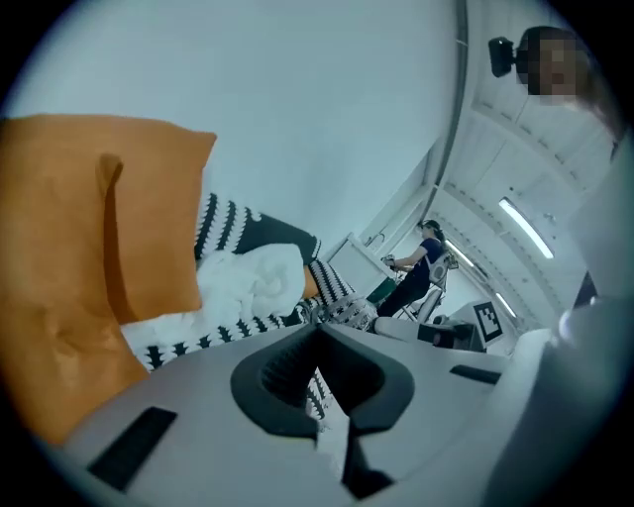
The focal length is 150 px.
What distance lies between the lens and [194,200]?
0.254 m

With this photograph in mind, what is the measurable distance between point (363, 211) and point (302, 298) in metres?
0.882

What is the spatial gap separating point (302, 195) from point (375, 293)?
2.714 metres

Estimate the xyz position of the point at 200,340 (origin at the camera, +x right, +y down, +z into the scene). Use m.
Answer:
(-0.304, 0.240, 0.308)

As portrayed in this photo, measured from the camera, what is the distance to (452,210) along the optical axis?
2.997 metres

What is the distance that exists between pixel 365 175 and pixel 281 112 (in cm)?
67.6

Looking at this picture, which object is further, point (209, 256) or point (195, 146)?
point (209, 256)

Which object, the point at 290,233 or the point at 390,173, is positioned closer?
the point at 290,233

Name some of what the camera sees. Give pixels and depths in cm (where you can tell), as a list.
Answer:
- person (417, 264): 145.5 cm
- blanket (252, 277): 52.6 cm
- orange cushion (88, 258)

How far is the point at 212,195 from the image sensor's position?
397 millimetres

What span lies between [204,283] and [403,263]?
73.37 inches

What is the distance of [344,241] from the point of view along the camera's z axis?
139.1 cm

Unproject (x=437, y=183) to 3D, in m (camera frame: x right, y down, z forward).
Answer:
(2.599, -1.417, 2.509)

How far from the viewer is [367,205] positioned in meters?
1.200

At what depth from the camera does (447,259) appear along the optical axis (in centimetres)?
121.3

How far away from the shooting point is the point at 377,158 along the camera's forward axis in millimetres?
841

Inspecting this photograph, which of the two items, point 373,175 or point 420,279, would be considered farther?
point 420,279

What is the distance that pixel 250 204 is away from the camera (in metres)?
0.541
